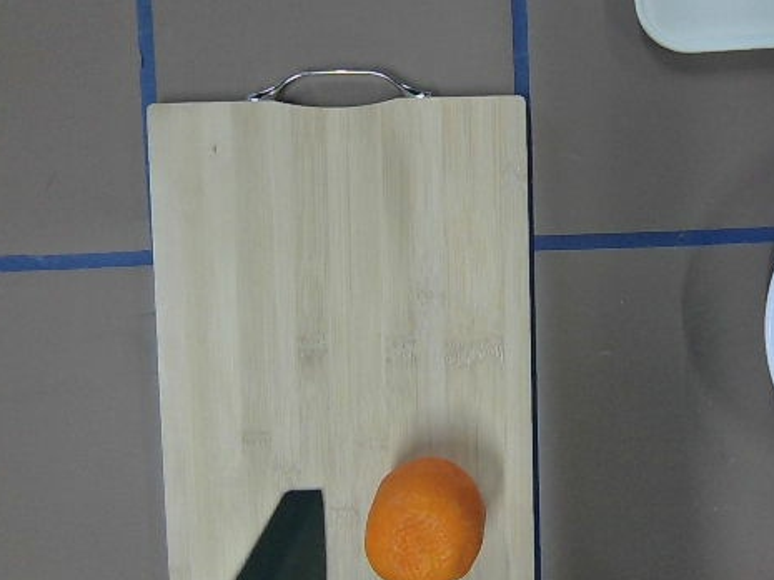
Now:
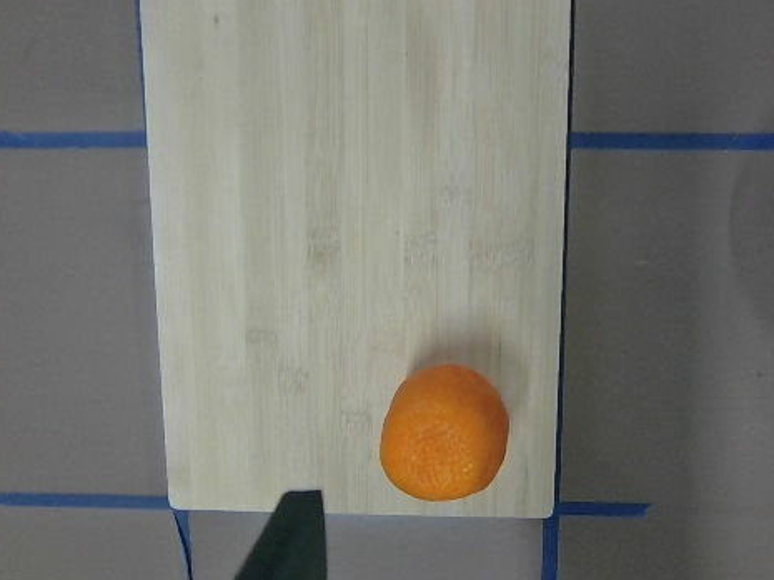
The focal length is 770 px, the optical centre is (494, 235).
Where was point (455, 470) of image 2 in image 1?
[434, 558]
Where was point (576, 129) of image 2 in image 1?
[539, 232]
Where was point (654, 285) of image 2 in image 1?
[619, 374]
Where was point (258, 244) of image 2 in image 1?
[252, 349]
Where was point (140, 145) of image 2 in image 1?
[147, 264]
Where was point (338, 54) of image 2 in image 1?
[322, 176]
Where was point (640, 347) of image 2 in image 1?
[609, 433]
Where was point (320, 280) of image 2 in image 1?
[309, 381]
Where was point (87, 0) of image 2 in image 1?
[101, 138]
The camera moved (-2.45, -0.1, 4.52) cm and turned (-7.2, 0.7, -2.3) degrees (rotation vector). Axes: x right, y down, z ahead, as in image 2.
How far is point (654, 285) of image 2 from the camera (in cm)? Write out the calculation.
In image 1: (619, 374)
Lens distortion: small
Without the rotation = (619, 374) rotated by (7.2, -0.7, 2.3) degrees = (604, 280)
Shift in x = 604 − 654 = -50 px
Pixels from centre = 604 − 494 = 110 px
Depth = (focal length × move right − pixels from centre × move ahead) / shift = (770 × (-2.45) − 110 × 4.52) / (-50) = (-1886.5 − 497.2) / (-50) = -2383.7 / (-50) = 47.7 cm
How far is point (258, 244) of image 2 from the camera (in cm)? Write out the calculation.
In image 1: (252, 349)
Lens distortion: small
Without the rotation = (252, 349) rotated by (7.2, -0.7, 2.3) degrees = (242, 242)
Shift in x = 242 − 258 = -16 px
Pixels from centre = 242 − 494 = -252 px
Depth = (focal length × move right − pixels from centre × move ahead) / shift = (770 × (-2.45) − (-252) × 4.52) / (-16) = (-1886.5 − (-1139.04)) / (-16) = -747.46 / (-16) = 46.7 cm
